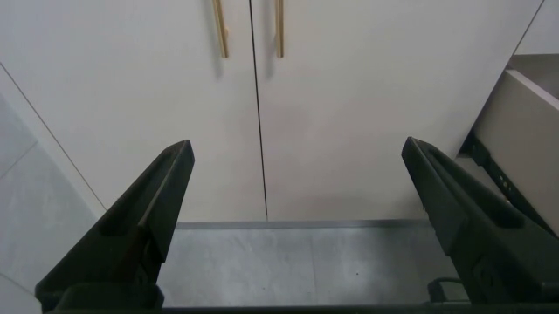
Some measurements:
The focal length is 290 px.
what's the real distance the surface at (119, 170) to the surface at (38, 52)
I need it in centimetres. 25.1 centimetres.
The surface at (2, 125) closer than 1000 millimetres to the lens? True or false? True.
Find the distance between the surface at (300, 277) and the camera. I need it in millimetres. 724 millimetres.
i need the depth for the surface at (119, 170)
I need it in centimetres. 58.9 centimetres.
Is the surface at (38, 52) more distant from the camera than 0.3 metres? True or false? True.
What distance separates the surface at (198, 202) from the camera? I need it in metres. 0.664 metres.
